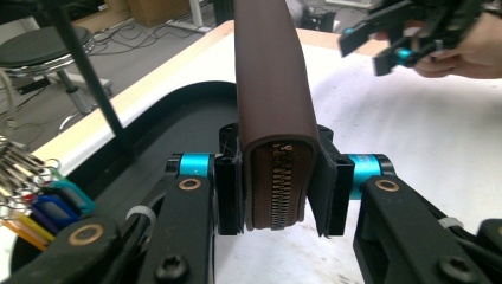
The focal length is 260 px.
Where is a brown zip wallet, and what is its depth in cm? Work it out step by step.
Pixel: (272, 107)
Edge pixels: (239, 116), (313, 110)
Size in the image = √((313 − 239)² + (116 − 110)²) = 74 px
Actual size ≈ 2.5 cm
Depth = focal length × actual size / size in the image = 260 × 2.5 / 74 = 8.8 cm
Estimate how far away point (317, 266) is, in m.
0.21
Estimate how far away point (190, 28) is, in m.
2.12
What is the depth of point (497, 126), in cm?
31.1
